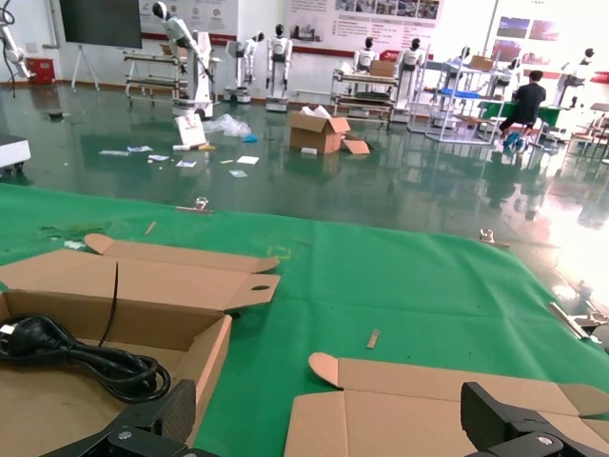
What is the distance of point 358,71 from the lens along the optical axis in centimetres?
589.1

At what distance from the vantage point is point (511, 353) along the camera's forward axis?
437 mm

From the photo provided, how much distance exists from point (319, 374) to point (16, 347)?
0.286 meters

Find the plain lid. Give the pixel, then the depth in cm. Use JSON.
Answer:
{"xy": [447, 405], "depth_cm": 35.4}

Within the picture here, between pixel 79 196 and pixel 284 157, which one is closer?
pixel 79 196

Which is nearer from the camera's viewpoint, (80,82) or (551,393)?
(551,393)

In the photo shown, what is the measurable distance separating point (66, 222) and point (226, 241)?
0.280 metres

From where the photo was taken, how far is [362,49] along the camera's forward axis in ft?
19.481

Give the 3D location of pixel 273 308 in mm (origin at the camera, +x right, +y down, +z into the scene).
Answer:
(-42, 100, 479)

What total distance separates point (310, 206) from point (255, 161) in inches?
41.89

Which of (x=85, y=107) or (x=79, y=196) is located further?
(x=85, y=107)

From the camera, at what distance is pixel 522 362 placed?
42.5 cm

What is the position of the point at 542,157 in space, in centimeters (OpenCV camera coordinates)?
(334.2, -103.9, 522.3)

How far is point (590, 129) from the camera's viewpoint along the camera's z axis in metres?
5.321

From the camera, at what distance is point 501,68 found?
5.246 metres

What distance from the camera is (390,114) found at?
5.847 metres

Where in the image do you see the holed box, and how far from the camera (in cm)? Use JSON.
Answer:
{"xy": [205, 357], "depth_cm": 32.6}

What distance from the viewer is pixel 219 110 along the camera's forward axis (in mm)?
5597

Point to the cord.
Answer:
(87, 357)

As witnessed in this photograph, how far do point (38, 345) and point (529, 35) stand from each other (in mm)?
6531
